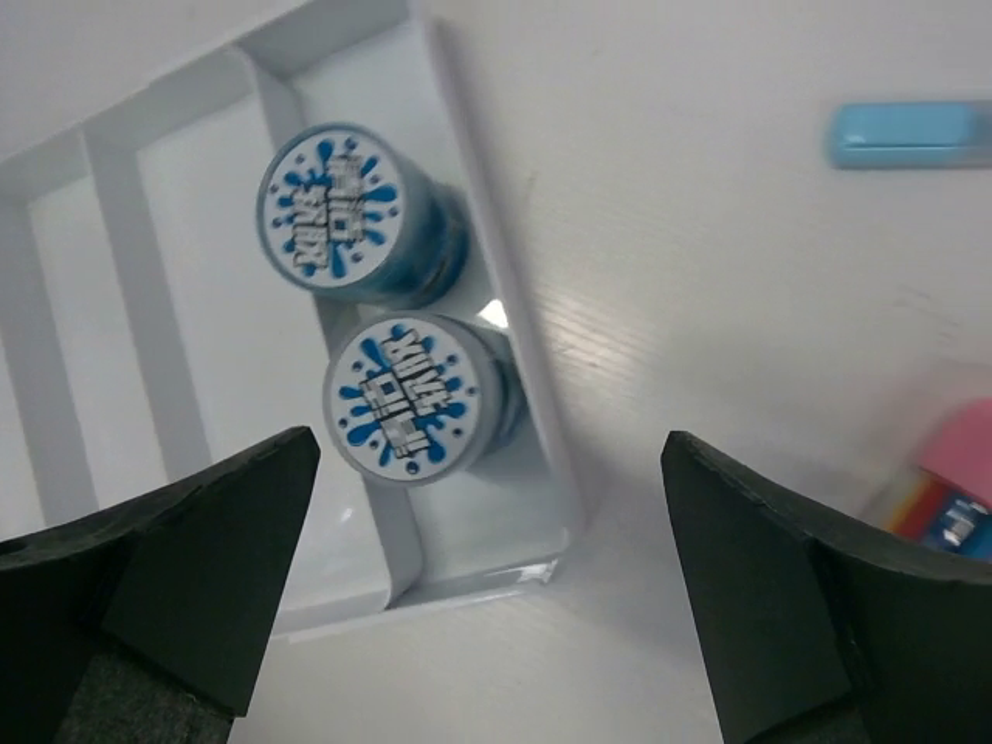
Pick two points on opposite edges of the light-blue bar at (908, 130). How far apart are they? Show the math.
True size ≈ 2.5 cm
Opposite edges: (908, 103), (908, 169)
Size in pixels = 169 - 103 = 66 px
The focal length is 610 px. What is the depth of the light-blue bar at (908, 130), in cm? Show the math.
Depth = focal length × true size / size in pixels = 610 × 2.5 / 66 = 23.1 cm
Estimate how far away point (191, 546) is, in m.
0.094
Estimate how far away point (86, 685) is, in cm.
7.2
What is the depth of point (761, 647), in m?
0.092
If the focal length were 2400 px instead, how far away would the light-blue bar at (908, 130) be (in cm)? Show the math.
Depth = focal length × true size / size in pixels = 2400 × 2.5 / 66 = 90.9 cm
